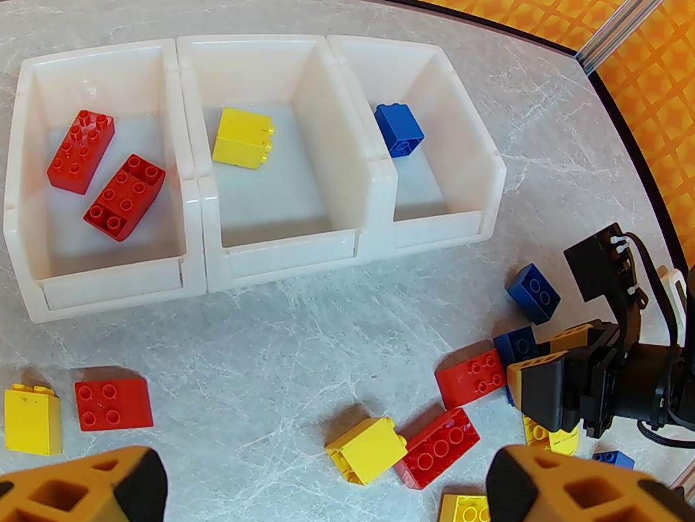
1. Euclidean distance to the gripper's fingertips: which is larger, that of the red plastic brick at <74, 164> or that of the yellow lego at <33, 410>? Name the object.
red plastic brick
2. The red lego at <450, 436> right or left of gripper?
right
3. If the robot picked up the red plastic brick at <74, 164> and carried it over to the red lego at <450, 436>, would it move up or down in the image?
down
